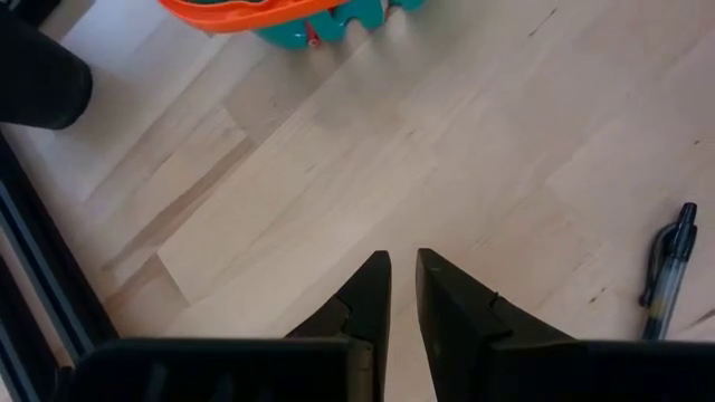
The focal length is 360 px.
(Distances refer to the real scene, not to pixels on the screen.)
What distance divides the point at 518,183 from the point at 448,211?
4.2 centimetres

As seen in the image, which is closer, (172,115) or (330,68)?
(330,68)

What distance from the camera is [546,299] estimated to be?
0.627 feet

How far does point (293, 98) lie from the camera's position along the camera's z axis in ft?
0.804

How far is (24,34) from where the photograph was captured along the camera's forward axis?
0.800 feet

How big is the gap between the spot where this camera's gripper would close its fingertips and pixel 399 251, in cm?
10.6

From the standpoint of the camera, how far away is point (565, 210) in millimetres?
195

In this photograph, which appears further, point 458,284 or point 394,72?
point 394,72

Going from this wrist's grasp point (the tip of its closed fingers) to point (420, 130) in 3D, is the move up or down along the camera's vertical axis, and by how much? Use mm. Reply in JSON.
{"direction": "up", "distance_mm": 65}

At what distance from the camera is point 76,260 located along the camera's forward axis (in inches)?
10.82

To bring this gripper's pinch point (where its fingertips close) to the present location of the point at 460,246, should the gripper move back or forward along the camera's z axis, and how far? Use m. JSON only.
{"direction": "forward", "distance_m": 0.096}

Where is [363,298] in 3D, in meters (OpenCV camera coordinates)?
(0.001, 0.019, 0.073)

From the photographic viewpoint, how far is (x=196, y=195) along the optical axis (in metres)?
0.255

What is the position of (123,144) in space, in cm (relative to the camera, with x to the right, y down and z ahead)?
(-18.4, -4.7, 27.8)

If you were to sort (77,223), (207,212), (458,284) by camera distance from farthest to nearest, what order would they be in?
(77,223) → (207,212) → (458,284)

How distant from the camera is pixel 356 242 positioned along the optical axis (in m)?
0.221

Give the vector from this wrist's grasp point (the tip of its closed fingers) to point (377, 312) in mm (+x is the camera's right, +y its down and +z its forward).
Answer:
(-7, 1, -43)

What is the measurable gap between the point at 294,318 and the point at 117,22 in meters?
0.282

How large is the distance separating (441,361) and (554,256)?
0.465 ft

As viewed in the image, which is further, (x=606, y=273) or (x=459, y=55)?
(x=459, y=55)

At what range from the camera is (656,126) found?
18.9 cm

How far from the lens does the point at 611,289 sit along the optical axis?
18.4cm

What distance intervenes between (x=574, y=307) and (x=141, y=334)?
27.6 centimetres

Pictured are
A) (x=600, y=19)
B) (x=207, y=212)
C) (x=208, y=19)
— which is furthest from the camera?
(x=207, y=212)

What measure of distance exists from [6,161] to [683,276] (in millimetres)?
470

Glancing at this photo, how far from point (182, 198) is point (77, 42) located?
0.594 feet

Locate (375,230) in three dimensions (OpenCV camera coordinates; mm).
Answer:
(9, 16, 219)
